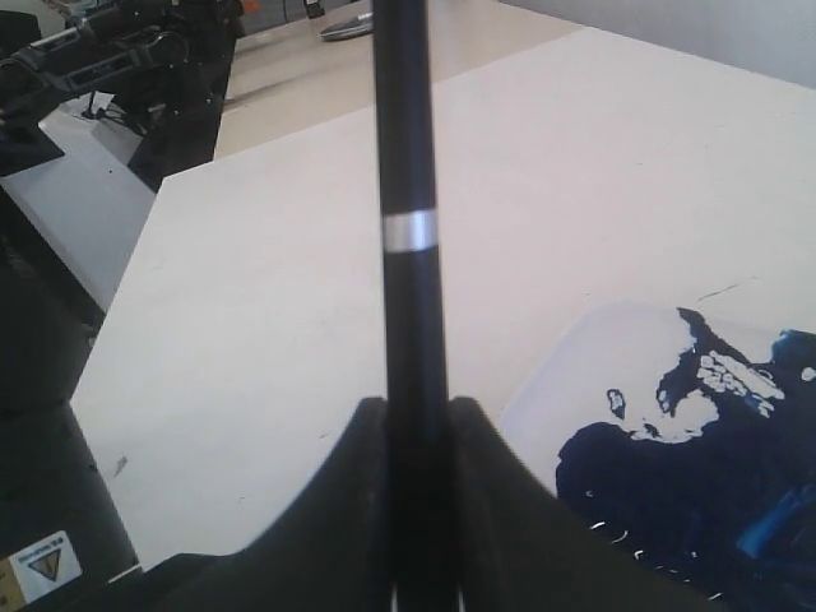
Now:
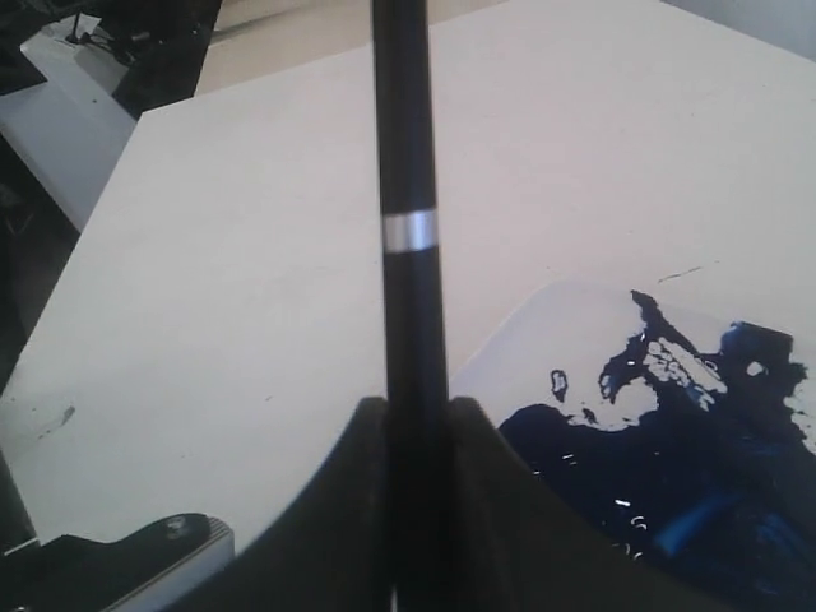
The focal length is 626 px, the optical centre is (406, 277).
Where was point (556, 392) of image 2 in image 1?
[615, 410]
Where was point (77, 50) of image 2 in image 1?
[93, 124]
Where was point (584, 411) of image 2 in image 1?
[646, 426]
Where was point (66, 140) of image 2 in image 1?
[84, 211]
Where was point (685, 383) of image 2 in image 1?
[742, 392]
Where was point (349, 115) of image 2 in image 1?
[369, 166]
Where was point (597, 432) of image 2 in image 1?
[661, 445]
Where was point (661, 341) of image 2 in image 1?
[712, 354]
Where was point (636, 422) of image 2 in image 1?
[699, 433]
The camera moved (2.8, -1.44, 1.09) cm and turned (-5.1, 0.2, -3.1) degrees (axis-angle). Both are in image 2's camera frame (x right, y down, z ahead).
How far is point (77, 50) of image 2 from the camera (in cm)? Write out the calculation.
Same point in image 1: (93, 124)
Lens distortion: small
Without the rotation = (93, 124) rotated by (5.1, -0.2, 3.1) degrees = (92, 46)
Shift in x = 92 - 77 = 15 px
Pixels from centre = 92 - 406 = -314 px
Depth = (focal length · move right - pixels from centre · move ahead) / shift = (626 · 2.8 - (-314) · 1.09) / 15 = (1752.8 - (-342.26)) / 15 = 2095.06 / 15 = 139.7 cm
